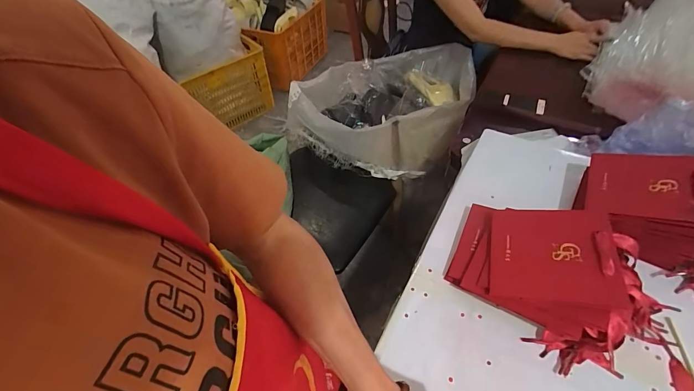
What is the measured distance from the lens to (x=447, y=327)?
1.493 feet

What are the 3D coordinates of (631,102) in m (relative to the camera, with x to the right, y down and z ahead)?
(0.702, -0.229, 0.845)

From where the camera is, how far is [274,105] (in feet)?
8.364

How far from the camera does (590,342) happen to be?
41.3 centimetres

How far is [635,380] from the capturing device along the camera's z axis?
0.406m

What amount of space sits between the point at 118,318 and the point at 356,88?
1349 mm

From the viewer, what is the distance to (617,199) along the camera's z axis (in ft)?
1.620

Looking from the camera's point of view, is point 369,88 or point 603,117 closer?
point 603,117

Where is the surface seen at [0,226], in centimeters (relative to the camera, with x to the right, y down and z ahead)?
(-12.1, 1.1, 12.0)

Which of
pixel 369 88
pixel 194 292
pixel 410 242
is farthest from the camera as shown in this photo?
pixel 369 88

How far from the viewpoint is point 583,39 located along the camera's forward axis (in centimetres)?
108.3

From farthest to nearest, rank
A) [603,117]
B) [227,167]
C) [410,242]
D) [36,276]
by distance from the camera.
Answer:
[410,242], [603,117], [227,167], [36,276]

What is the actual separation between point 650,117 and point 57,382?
83.6 cm

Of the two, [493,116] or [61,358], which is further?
[493,116]

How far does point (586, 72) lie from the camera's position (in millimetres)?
954

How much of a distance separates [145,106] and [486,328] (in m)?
0.458

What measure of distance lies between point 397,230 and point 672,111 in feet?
2.672

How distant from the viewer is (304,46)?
2.662 meters

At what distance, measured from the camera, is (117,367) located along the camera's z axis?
0.441 feet

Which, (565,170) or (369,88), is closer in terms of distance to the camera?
(565,170)

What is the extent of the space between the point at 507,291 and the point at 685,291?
275 millimetres

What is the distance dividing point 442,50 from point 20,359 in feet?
5.035

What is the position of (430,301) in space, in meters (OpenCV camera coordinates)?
(0.118, 0.149, 0.482)
